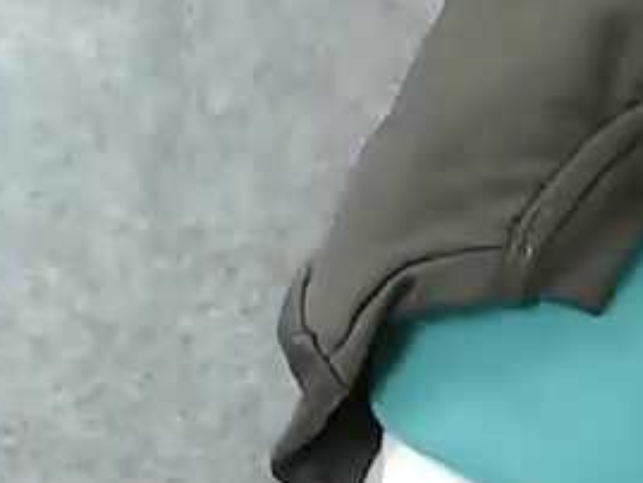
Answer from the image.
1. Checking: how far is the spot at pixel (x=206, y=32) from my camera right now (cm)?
40.8 centimeters.
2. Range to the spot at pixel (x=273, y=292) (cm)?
33.6 centimeters.
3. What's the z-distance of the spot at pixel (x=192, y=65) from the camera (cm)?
39.9 centimeters.
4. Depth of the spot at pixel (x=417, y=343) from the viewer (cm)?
24.5 centimeters.
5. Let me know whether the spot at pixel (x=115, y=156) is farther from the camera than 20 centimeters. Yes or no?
Yes.
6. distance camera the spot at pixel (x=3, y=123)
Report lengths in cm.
40.2 centimeters.
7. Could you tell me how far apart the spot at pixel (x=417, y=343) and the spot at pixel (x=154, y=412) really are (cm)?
10.7 centimeters.
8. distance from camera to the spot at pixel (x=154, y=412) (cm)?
31.9 centimeters.
